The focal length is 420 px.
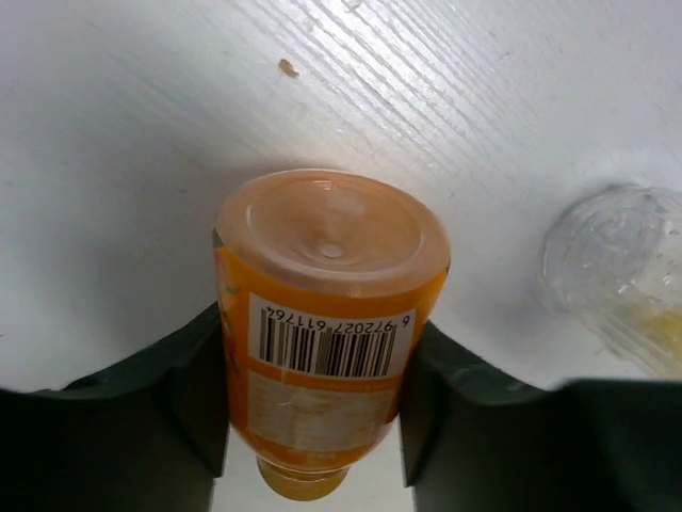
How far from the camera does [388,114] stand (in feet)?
0.486

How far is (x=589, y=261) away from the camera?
0.614 feet

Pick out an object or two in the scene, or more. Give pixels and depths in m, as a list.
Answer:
- bottle (330,320): 0.091 m

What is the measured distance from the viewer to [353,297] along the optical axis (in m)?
0.089

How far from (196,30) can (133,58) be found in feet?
0.070

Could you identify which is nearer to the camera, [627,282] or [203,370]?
[203,370]

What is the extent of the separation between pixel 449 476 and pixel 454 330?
0.120m

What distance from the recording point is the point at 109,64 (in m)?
0.129

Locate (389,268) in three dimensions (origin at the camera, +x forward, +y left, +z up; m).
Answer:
(0.102, -0.014, -0.002)

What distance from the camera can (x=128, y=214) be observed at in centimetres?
14.7

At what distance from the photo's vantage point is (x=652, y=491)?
3.1 cm

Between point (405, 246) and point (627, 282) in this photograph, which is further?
point (627, 282)

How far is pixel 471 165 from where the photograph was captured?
0.161 m

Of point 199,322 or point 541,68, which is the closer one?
point 199,322

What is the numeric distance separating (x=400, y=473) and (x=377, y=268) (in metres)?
0.165

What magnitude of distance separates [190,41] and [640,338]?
0.798 ft

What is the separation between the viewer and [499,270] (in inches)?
7.13

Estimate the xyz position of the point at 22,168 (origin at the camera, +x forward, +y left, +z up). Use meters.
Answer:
(0.136, 0.102, 0.030)
